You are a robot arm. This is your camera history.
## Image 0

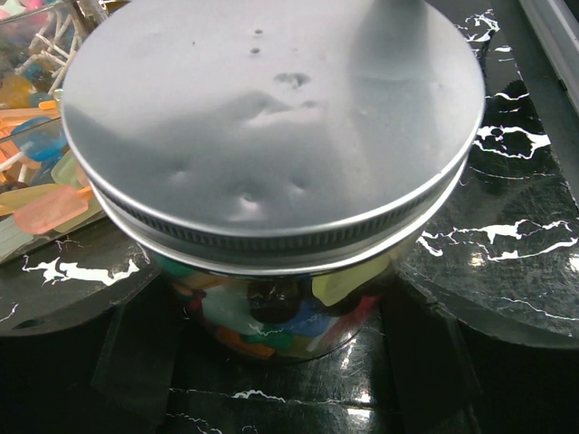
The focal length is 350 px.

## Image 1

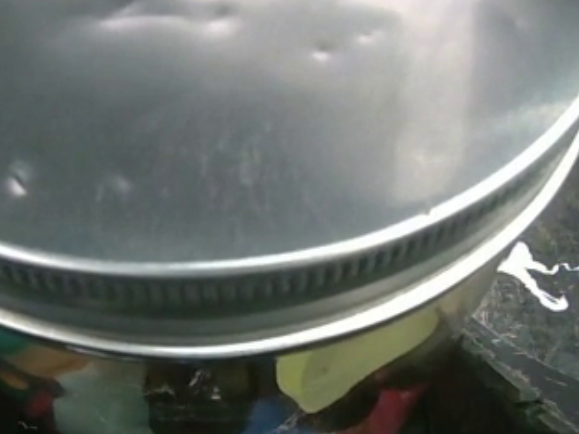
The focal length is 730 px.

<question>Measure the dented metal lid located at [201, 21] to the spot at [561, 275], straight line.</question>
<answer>roughly 12.7 centimetres</answer>
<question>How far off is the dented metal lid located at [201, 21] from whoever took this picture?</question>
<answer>roughly 6.1 centimetres</answer>
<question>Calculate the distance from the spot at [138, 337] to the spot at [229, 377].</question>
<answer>roughly 1.1 centimetres</answer>
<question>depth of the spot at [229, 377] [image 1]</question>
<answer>roughly 6.5 centimetres</answer>
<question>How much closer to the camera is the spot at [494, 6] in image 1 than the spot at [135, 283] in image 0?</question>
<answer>4.0 centimetres</answer>
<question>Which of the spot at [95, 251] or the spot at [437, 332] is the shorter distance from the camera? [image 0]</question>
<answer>the spot at [437, 332]</answer>
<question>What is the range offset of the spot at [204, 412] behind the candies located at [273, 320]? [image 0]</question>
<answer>roughly 4.4 centimetres</answer>
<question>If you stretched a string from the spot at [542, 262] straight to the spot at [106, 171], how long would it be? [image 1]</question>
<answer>roughly 13.4 centimetres</answer>
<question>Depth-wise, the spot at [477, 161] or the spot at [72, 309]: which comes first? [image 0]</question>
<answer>the spot at [72, 309]</answer>
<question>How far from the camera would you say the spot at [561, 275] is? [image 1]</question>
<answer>roughly 16.5 centimetres</answer>
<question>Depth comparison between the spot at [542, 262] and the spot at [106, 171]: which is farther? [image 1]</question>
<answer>the spot at [542, 262]</answer>
